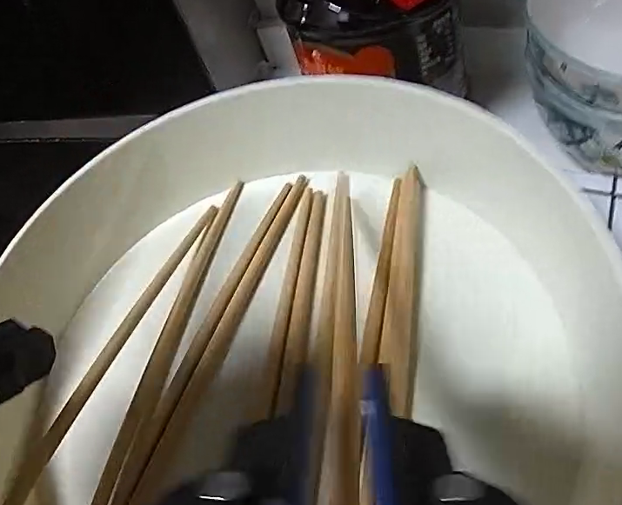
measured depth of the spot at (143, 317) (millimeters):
264
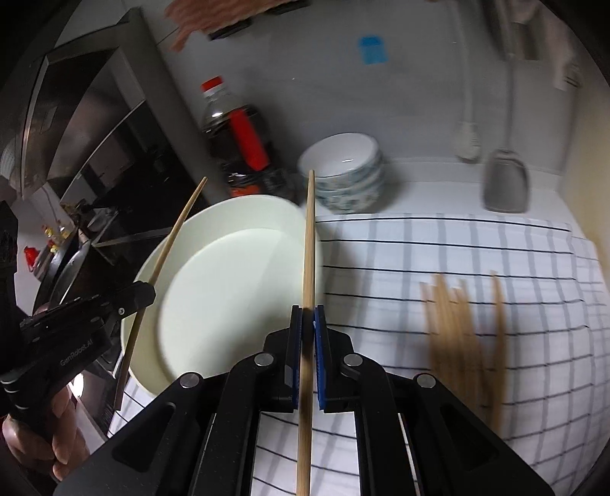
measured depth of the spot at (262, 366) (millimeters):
72
